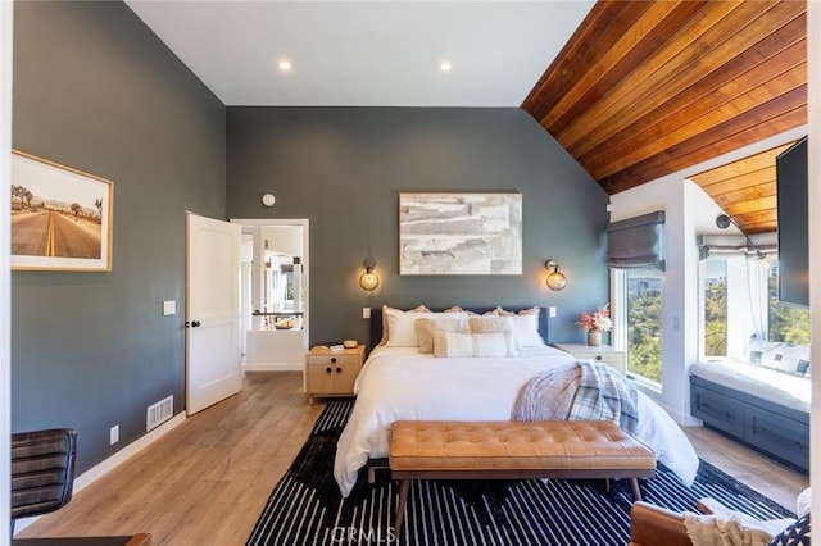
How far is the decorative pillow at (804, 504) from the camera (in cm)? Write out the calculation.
Endpoints: (804, 489), (803, 516)
Physical size: about 9.9 cm
Size in the image = sqrt((804 - 803)^2 + (516 - 489)^2) = 27 px
Focal length: about 350 px
Depth = focal length * physical size / size in the image = 350 * 9.9 / 27 = 128.3 cm
